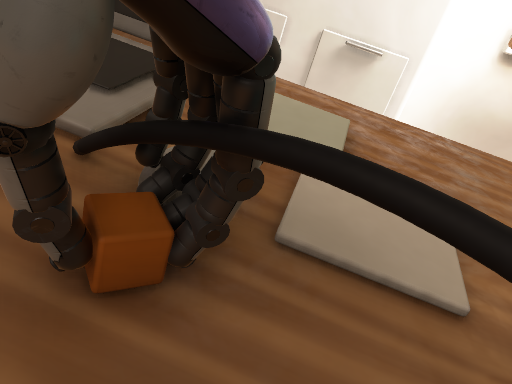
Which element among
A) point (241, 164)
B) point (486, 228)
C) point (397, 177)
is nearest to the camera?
point (486, 228)

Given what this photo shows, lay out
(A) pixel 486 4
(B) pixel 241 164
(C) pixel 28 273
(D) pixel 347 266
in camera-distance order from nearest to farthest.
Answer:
(B) pixel 241 164 < (C) pixel 28 273 < (D) pixel 347 266 < (A) pixel 486 4

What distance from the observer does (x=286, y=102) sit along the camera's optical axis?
650mm

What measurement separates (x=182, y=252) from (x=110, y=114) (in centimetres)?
24.3

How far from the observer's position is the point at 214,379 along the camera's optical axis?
0.835 ft

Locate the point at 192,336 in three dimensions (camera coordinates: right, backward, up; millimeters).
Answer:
(-42, -275, -95)

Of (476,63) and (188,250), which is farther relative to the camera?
(476,63)

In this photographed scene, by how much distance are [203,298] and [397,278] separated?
0.569 ft

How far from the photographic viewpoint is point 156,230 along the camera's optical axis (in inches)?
10.85

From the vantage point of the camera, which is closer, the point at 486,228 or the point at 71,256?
the point at 486,228

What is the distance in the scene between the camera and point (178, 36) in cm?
19.2

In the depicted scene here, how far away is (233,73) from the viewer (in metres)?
0.21

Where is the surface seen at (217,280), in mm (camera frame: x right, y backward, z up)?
(-30, -324, -68)

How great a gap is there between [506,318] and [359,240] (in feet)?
0.48

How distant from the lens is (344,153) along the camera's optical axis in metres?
0.18

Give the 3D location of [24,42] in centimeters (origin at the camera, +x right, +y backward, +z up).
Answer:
(-8.7, -15.7, 5.6)

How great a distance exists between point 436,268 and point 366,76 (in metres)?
1.77

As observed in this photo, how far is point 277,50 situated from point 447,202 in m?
0.12

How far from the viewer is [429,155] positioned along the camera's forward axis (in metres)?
0.69

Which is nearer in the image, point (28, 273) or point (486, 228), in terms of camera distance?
point (486, 228)

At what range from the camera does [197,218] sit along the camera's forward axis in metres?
0.28

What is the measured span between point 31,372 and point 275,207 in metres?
0.26

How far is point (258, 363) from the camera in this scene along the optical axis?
272 mm
